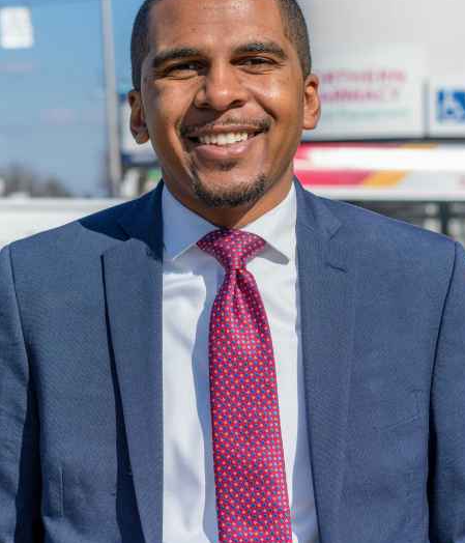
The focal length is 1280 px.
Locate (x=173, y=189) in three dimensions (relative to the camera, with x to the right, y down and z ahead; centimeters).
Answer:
(-10, -14, 224)

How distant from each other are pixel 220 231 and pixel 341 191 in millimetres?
22774

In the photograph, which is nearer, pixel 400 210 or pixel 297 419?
pixel 297 419

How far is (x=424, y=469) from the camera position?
6.99ft

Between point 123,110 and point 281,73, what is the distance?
3776 cm

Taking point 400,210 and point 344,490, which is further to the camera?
point 400,210

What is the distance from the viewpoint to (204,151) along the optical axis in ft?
6.99

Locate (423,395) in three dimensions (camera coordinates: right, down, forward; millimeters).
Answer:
(316, 206, 2132)

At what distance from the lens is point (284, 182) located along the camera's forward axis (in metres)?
2.25

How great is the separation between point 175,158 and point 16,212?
1961cm

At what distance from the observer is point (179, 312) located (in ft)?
7.12

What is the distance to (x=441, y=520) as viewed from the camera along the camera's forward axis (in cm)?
216

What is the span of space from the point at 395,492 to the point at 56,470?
0.55 meters

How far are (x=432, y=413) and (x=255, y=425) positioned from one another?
0.32 meters

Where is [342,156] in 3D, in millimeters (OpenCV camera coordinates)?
(2137, -2228, 24966)

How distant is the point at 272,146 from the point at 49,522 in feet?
2.36

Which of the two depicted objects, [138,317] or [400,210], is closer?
[138,317]

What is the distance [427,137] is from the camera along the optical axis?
122ft

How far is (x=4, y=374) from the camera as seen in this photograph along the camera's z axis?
2.12 meters

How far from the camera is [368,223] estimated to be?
227cm

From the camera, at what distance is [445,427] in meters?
2.14
